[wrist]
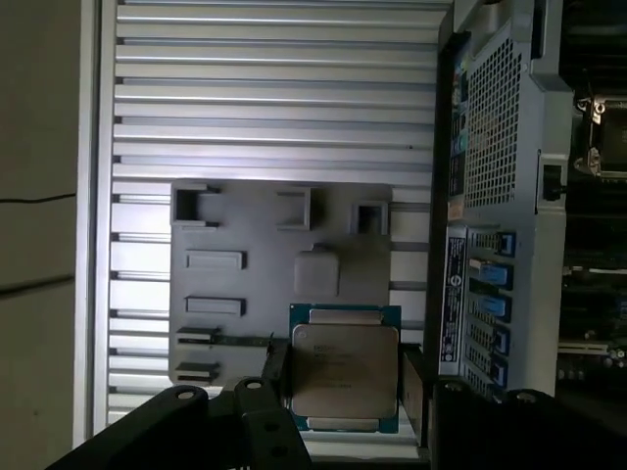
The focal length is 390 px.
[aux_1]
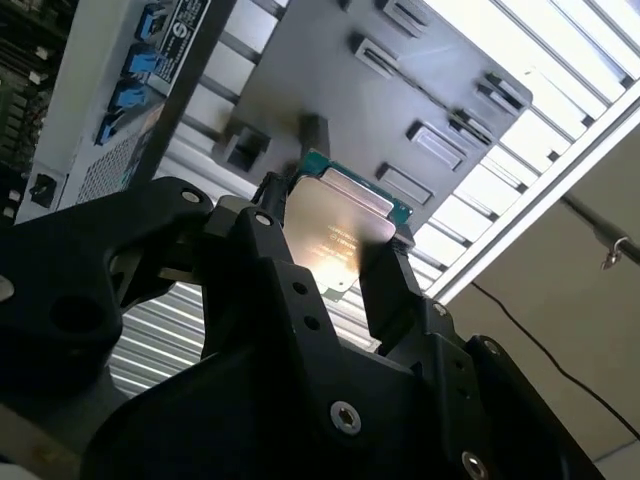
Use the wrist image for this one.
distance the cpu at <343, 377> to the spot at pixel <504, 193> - 17.3 cm
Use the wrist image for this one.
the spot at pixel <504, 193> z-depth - 25.3 cm
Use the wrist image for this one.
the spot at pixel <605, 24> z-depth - 34.6 cm
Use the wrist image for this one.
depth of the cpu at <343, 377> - 15.5 cm
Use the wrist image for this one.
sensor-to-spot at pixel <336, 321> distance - 15.9 cm
